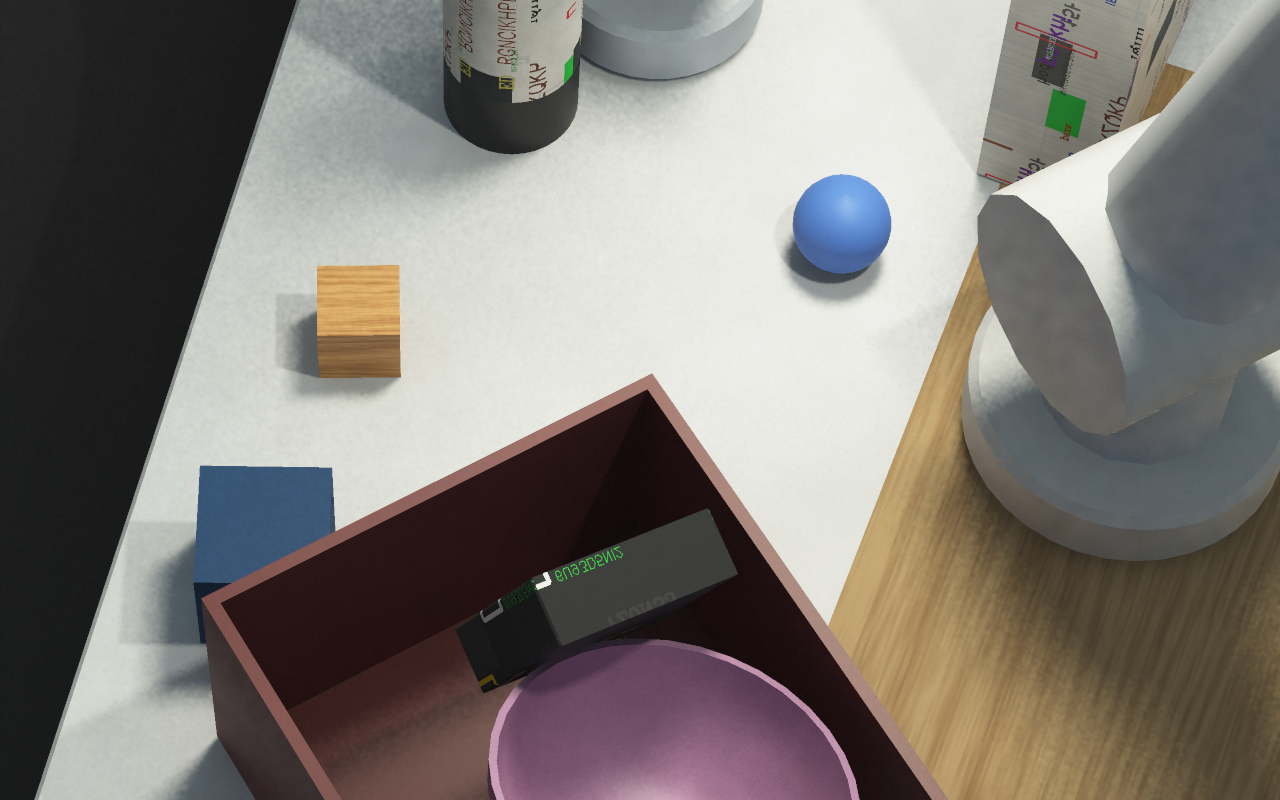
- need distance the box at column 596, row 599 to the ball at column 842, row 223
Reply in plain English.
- Roughly 0.30 m.
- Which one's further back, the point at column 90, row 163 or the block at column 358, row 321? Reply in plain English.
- My answer is the point at column 90, row 163.
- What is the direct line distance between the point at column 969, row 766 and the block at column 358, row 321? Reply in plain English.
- approx 0.32 m
